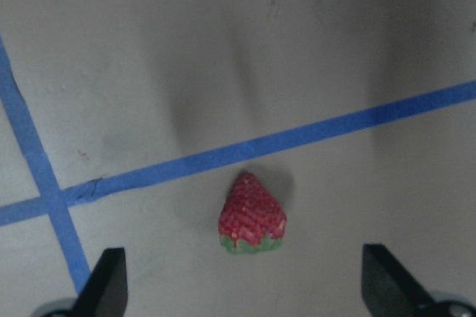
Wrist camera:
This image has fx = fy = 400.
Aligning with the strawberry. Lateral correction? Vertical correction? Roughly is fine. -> 1 centimetre to the right / 1 centimetre up
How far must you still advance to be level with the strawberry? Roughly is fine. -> 2 centimetres
